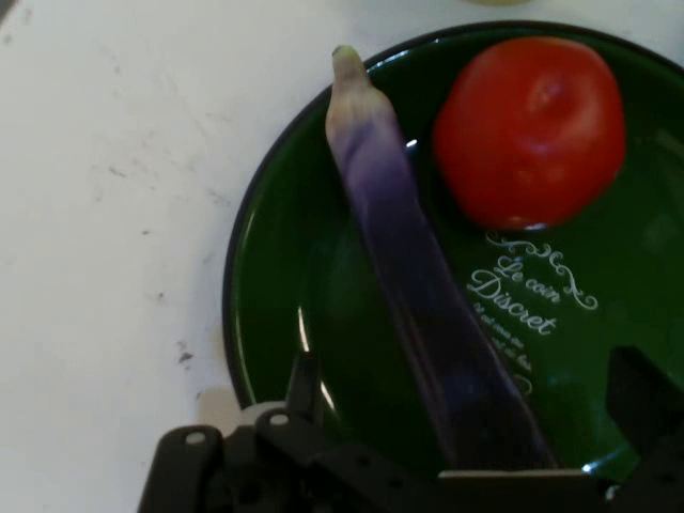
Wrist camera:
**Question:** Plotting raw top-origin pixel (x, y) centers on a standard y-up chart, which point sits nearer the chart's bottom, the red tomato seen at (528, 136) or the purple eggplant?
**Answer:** The red tomato

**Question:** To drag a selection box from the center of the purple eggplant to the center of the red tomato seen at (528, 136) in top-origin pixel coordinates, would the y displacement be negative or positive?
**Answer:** Negative

